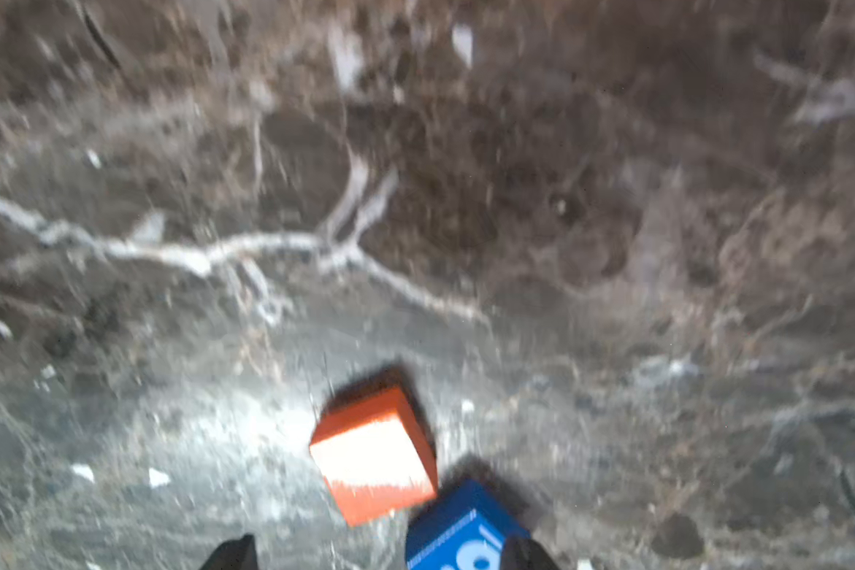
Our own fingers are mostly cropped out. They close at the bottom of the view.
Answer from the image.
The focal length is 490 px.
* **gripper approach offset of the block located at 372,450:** 4.7 cm
